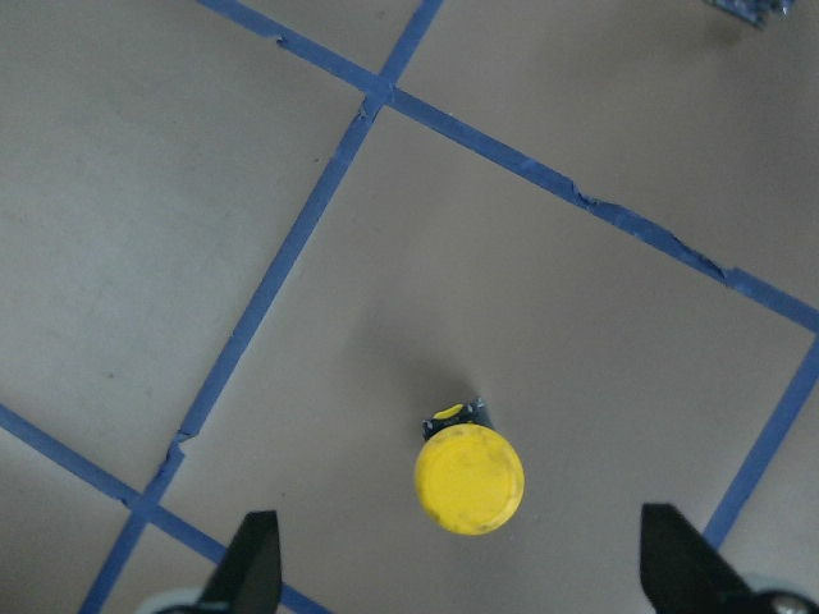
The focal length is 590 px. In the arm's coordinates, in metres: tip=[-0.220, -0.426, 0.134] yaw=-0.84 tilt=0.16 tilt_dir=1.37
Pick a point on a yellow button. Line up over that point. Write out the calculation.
Yellow button: at (467, 467)
Spot straight below the gripper: (461, 471)
Offset right in the picture ≈ 0.003 m
Offset up in the picture ≈ 0.002 m
Picture right, in the arm's axes = (cos(yaw), sin(yaw)) = (cos(-0.84), sin(-0.84)) = (0.667, -0.745)
Picture up, in the arm's axes = (-sin(yaw), cos(yaw)) = (0.745, 0.667)
Move = offset right · picture right + offset up · picture up = 0.003 · (0.667, -0.745) + 0.002 · (0.745, 0.667) = (0.003, -0.001) m
New position = tip + move = (-0.220, -0.426) + (0.003, -0.001) = (-0.217, -0.427) m
Distance to move = √(0.003² + (-0.001)²) = 0.003 m
Lined up before moving (within 0.02 m)? 0.003 < 0.02, so yes
